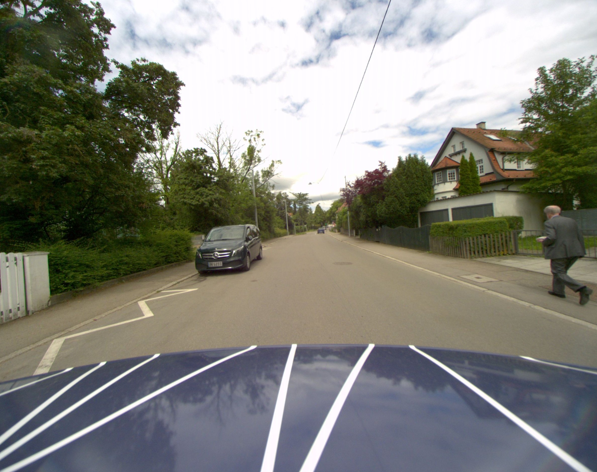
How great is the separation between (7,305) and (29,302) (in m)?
0.32

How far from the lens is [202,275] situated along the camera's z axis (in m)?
8.57

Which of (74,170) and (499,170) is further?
(499,170)

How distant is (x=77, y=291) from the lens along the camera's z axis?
20.0 feet

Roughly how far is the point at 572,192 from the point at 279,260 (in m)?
15.1

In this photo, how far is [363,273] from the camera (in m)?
7.87

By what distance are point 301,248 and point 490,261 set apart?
11822 mm

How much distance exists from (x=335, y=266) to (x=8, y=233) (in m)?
9.66

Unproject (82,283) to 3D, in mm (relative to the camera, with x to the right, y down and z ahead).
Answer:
(-5809, 1270, 6089)

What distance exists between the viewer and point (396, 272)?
26.3 feet

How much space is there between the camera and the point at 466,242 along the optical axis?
330 inches

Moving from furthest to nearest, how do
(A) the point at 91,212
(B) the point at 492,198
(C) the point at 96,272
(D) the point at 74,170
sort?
1. (B) the point at 492,198
2. (A) the point at 91,212
3. (C) the point at 96,272
4. (D) the point at 74,170

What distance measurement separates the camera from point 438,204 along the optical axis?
1547 centimetres

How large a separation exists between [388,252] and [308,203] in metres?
51.8

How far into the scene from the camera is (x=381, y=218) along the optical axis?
55.0ft

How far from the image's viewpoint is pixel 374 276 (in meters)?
7.57

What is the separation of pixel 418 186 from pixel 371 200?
10.4ft

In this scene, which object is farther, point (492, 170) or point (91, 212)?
point (492, 170)

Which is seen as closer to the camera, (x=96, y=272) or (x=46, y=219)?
(x=46, y=219)

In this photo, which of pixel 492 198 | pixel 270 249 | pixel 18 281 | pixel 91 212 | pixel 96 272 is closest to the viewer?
pixel 18 281

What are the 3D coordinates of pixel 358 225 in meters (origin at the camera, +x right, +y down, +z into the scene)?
(6.39, -1.13, 24.70)

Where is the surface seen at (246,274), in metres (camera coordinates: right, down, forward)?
(-1.97, 1.43, 8.61)

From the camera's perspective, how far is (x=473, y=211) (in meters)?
13.3
